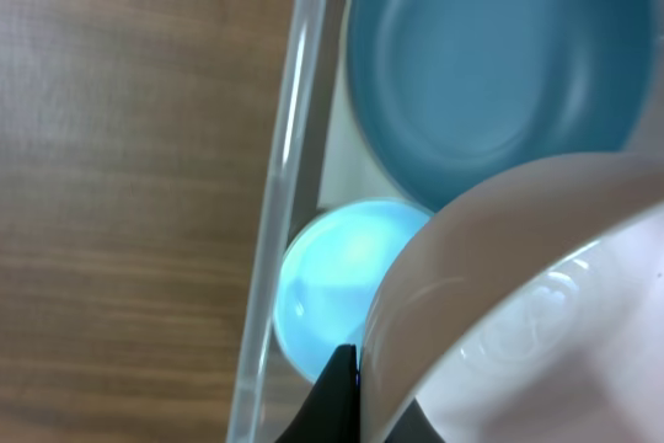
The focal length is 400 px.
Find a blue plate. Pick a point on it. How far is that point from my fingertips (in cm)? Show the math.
Where the fingertips would meet: at (361, 364), depth ≈ 9.5 cm
Blue plate: at (497, 84), depth ≈ 28.0 cm
Forward = object depth - fingertip depth = 28.0 - 9.5 = 18.5 cm
Right of the fingertips ≈ 9.3 cm
Down from the fingertips ≈ -13.1 cm
Total distance = sqrt(forward^2 + right^2 + down^2) = sqrt(18.5^2 + 9.3^2 + (-13.1)^2) = 24.5 cm
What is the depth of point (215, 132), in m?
0.255
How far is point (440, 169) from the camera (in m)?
0.277
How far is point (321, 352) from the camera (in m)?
0.249
